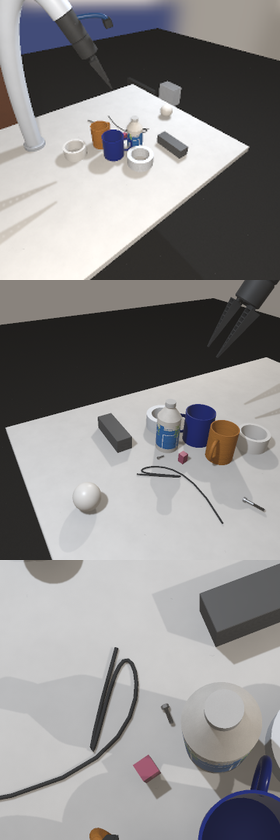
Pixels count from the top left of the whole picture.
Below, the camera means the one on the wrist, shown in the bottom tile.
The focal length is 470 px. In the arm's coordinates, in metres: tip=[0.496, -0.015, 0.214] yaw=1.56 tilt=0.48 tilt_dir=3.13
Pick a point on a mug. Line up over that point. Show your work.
Mug: at (252, 813)
Going straight down, the gripper lands at: (201, 827)
Offset right in the picture ≈ 0.053 m
Offset up in the picture ≈ 0.013 m
Picture right, in the arm's axes = (cos(yaw), sin(yaw)) = (cos(1.56), sin(1.56)) = (0.011, 1.000)
Picture up, in the arm's axes = (-sin(yaw), cos(yaw)) = (-1.000, 0.011)
Move = offset right × picture right + offset up × picture up = 0.053 × (0.011, 1.000) + 0.013 × (-1.000, 0.011) = (-0.012, 0.053) m
Target = tip + move = (0.496, -0.015) + (-0.012, 0.053) = (0.484, 0.038) m
Distance to move = √((-0.012)² + 0.053²) = 0.054 m
Lined up to begin with (within 0.02 m)? 0.054 ≥ 0.02, so no
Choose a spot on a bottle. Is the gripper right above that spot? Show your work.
Bottle: at (219, 728)
Going straight down, the gripper lands at: (201, 827)
Offset right in the picture ≈ 0.012 m
Offset up in the picture ≈ 0.072 m
Picture right, in the arm's axes = (cos(yaw), sin(yaw)) = (cos(1.56), sin(1.56)) = (0.011, 1.000)
Picture up, in the arm's axes = (-sin(yaw), cos(yaw)) = (-1.000, 0.011)
Move = offset right × picture right + offset up × picture up = 0.012 × (0.011, 1.000) + 0.072 × (-1.000, 0.011) = (-0.072, 0.013) m
Target = tip + move = (0.496, -0.015) + (-0.072, 0.013) = (0.424, -0.002) m
Distance to move = √((-0.072)² + 0.013²) = 0.073 m
Lined up (within 0.02 m)? 0.073 ≥ 0.02, so no
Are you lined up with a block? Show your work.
Block: at (147, 768)
Going straight down, the gripper lands at: (201, 827)
Offset right in the picture ≈ -0.055 m
Offset up in the picture ≈ 0.053 m
Picture right, in the arm's axes = (cos(yaw), sin(yaw)) = (cos(1.56), sin(1.56)) = (0.011, 1.000)
Picture up, in the arm's axes = (-sin(yaw), cos(yaw)) = (-1.000, 0.011)
Move = offset right × picture right + offset up × picture up = -0.055 × (0.011, 1.000) + 0.053 × (-1.000, 0.011) = (-0.054, -0.054) m
Target = tip + move = (0.496, -0.015) + (-0.054, -0.054) = (0.442, -0.069) m
Distance to move = √((-0.054)² + (-0.054)²) = 0.076 m
Lined up (within 0.02 m)? 0.076 ≥ 0.02, so no
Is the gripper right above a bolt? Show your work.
Bolt: at (167, 712)
Going straight down, the gripper lands at: (201, 827)
Offset right in the picture ≈ -0.038 m
Offset up in the picture ≈ 0.117 m
Picture right, in the arm's axes = (cos(yaw), sin(yaw)) = (cos(1.56), sin(1.56)) = (0.011, 1.000)
Picture up, in the arm's axes = (-sin(yaw), cos(yaw)) = (-1.000, 0.011)
Move = offset right × picture right + offset up × picture up = -0.038 × (0.011, 1.000) + 0.117 × (-1.000, 0.011) = (-0.117, -0.037) m
Target = tip + move = (0.496, -0.015) + (-0.117, -0.037) = (0.379, -0.052) m
Distance to move = √((-0.117)² + (-0.037)²) = 0.123 m
Lined up (within 0.02 m)? 0.123 ≥ 0.02, so no
